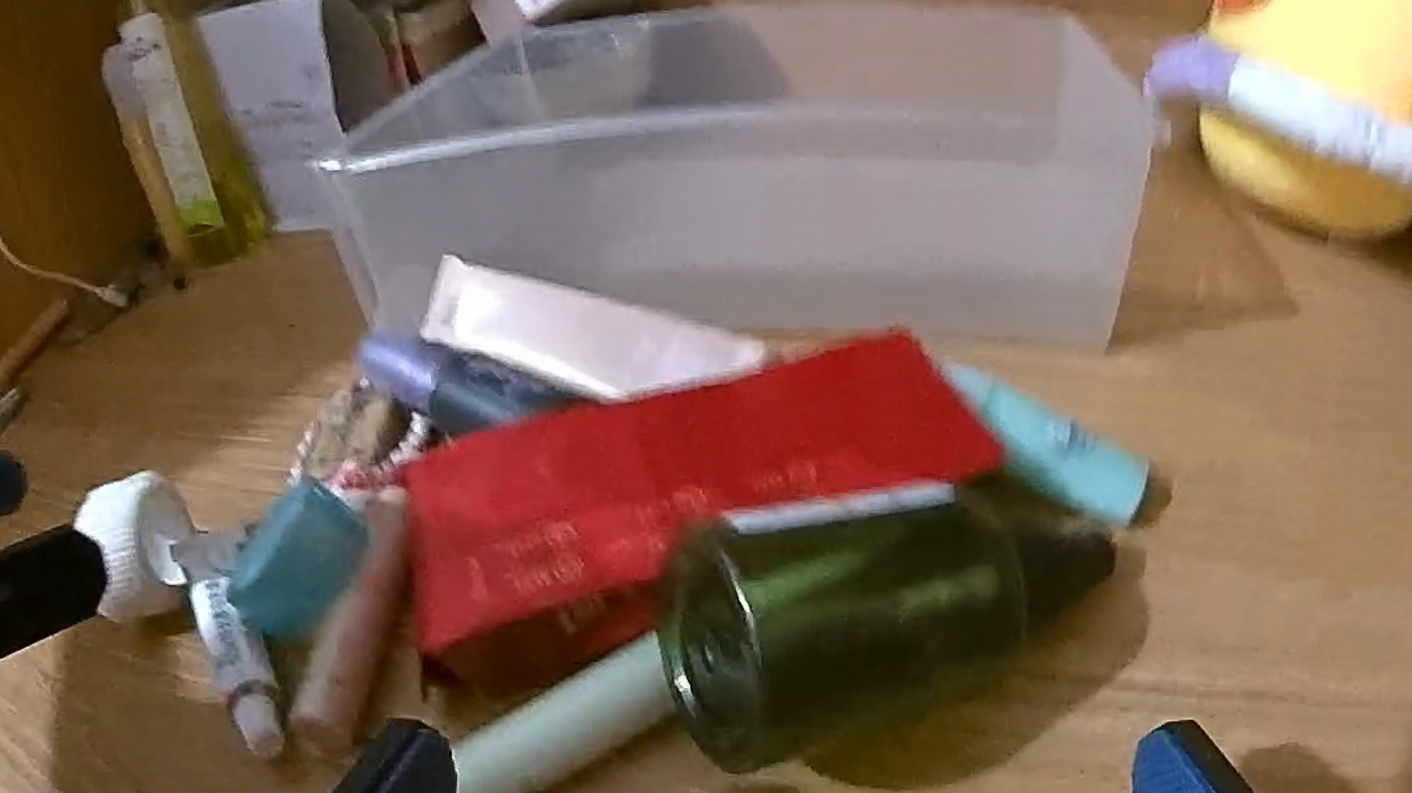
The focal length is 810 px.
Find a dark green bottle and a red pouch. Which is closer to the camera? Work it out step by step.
Dark green bottle: pixel (816, 619), depth ≈ 11.7 cm
Red pouch: pixel (546, 513), depth ≈ 15.8 cm
Comparison: 11.7 < 15.8
Closer to the camera: dark green bottle
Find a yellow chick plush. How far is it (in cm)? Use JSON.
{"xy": [1340, 64], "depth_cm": 20.9}
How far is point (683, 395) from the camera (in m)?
0.182
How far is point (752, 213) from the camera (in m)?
0.216
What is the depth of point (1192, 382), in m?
0.219
